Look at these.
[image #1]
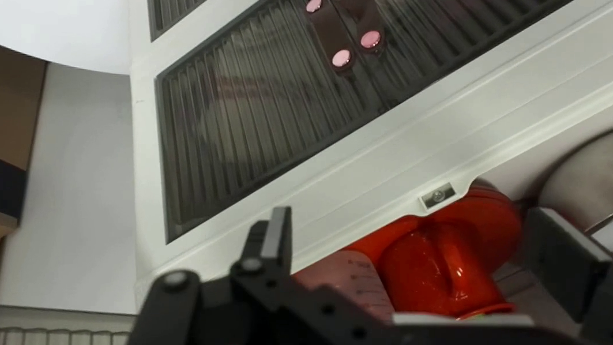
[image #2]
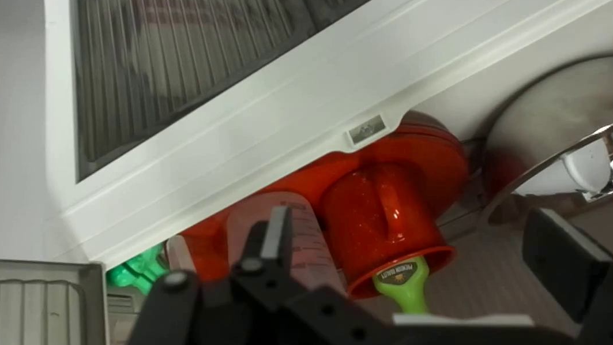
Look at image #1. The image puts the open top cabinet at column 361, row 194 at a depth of twenty-seven centimetres.
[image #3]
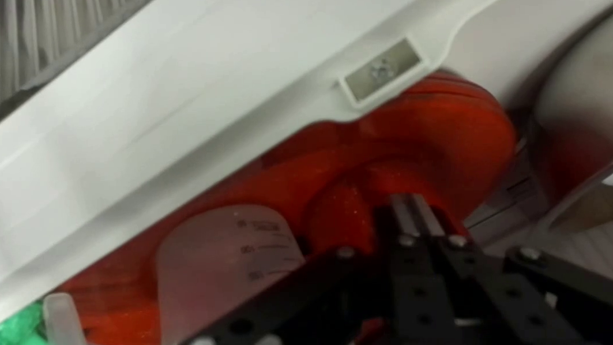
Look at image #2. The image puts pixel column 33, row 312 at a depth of twenty-four centimetres.
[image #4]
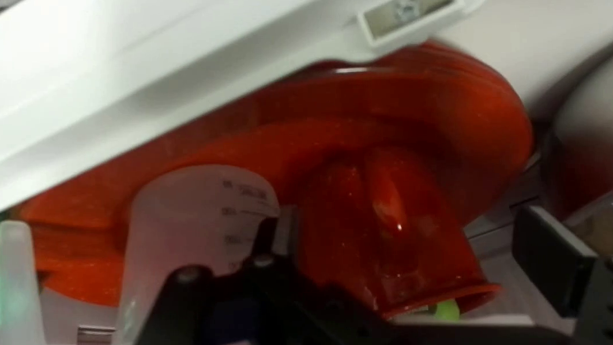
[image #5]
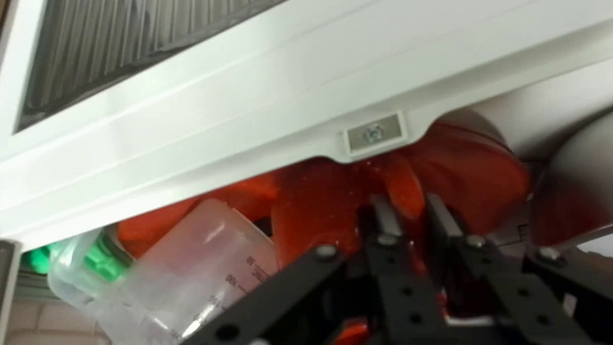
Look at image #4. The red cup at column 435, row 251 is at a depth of seventeen centimetres.
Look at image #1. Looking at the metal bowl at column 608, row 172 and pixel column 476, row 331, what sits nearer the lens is pixel column 476, row 331.
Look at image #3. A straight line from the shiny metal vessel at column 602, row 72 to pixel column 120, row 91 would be twenty-one centimetres long.
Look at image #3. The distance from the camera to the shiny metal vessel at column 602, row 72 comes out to twenty centimetres.
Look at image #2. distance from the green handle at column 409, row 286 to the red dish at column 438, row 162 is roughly ten centimetres
